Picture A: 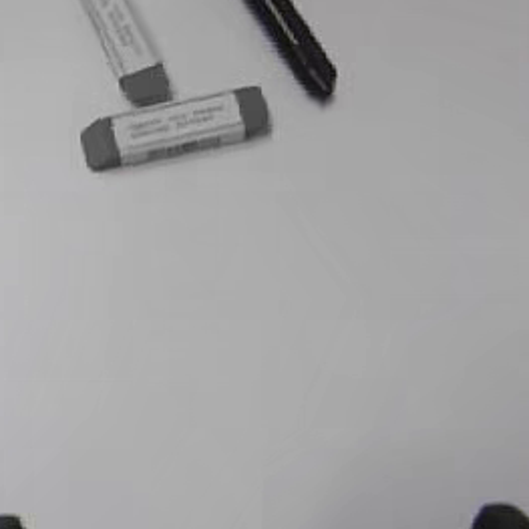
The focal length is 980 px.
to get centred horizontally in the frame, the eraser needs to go right.
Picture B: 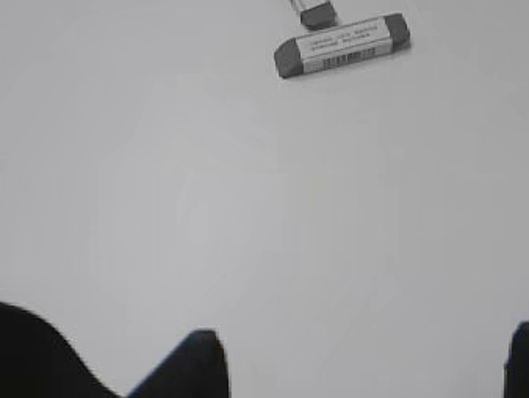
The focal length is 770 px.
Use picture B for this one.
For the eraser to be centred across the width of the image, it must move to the left.
